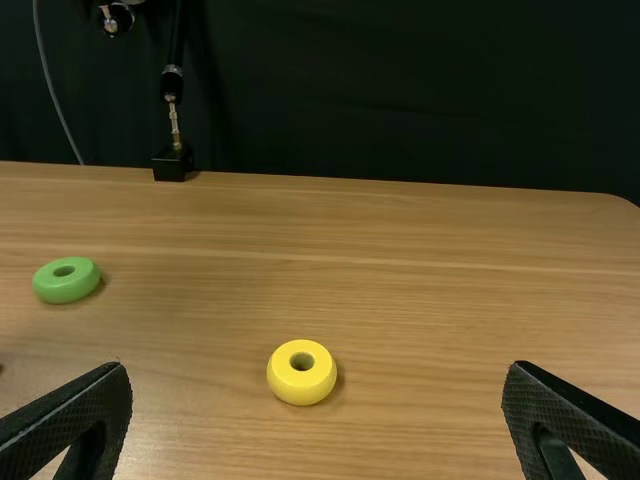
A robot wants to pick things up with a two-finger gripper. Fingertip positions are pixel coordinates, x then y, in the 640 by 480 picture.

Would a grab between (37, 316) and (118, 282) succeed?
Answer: No

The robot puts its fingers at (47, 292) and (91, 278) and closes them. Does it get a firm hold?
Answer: No

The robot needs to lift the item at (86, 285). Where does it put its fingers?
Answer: [[23, 299], [112, 272]]

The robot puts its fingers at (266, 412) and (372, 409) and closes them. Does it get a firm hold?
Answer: No

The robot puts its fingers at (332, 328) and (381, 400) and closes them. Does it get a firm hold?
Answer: No

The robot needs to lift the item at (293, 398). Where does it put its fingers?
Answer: [[252, 378], [351, 381]]

